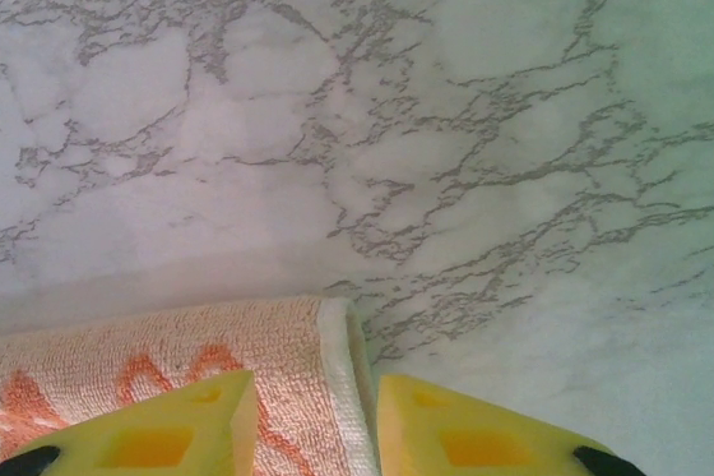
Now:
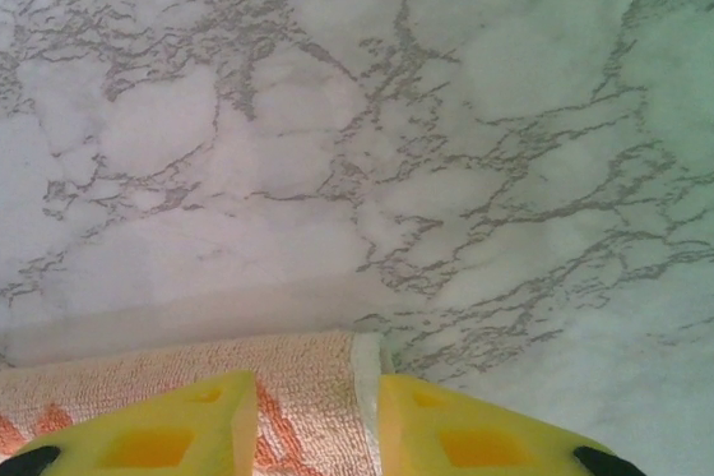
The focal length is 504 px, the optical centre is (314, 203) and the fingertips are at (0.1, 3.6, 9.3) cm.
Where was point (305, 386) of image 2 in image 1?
[270, 348]
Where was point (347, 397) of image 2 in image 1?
[312, 360]
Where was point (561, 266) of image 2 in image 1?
[532, 230]
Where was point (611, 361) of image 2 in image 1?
[581, 327]
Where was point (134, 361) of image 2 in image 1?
[102, 328]
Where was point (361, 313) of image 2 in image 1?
[332, 279]
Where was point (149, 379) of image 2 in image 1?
[116, 345]
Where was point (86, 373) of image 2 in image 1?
[54, 340]
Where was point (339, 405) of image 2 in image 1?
[304, 368]
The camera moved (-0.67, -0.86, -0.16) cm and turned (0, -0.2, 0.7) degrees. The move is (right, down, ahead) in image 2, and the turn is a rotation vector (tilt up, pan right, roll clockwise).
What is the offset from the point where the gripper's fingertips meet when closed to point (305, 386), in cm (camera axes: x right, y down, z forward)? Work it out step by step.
Match in image 1: (270, 348)
Lens distortion: small
With the camera's turn undone = (270, 348) rotated by (0, 0.2, -0.7) degrees = (274, 348)
Parallax in y = 348 - 386 = -38 px
Pixels from centre = 348 - 203 = 145 px
Depth = (focal length * move down - pixels from centre * move ahead) / parallax = (504 * (-0.86) - 145 * (-0.16)) / (-38) = (-433.44 - (-23.2)) / (-38) = -410.24 / (-38) = 10.8 cm
Right of the camera = (x - centre x) * depth / focal length = (305 - 314) * 10.8 / 504 = -0.2 cm
Down from the camera = (y - centre y) * depth / focal length = (386 - 203) * 10.8 / 504 = 3.9 cm
From the fingertips = (right, down, depth) - fingertips = (-0.2, 3.9, 10.8) - (0.1, 3.6, 9.3) = (-0.3, 0.3, 1.5) cm
Between the fingers? maybe
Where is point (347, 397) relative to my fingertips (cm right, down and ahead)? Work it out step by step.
Match in image 1: (312, 360)
Lens distortion: small
With the camera's turn undone = (312, 360) rotated by (0, 0.2, -0.7) degrees = (316, 360)
Parallax in y = 360 - 397 = -37 px
Pixels from centre = 360 - 203 = 157 px
Depth = (focal length * move down - pixels from centre * move ahead) / parallax = (504 * (-0.86) - 157 * (-0.16)) / (-37) = (-433.44 - (-25.12)) / (-37) = -408.32 / (-37) = 11.0 cm
Right of the camera = (x - centre x) * depth / focal length = (347 - 314) * 11.0 / 504 = 0.7 cm
Down from the camera = (y - centre y) * depth / focal length = (397 - 203) * 11.0 / 504 = 4.2 cm
From the fingertips = (right, down, depth) - fingertips = (0.7, 4.2, 11.0) - (0.1, 3.6, 9.3) = (0.6, 0.6, 1.7) cm
Between the fingers? maybe
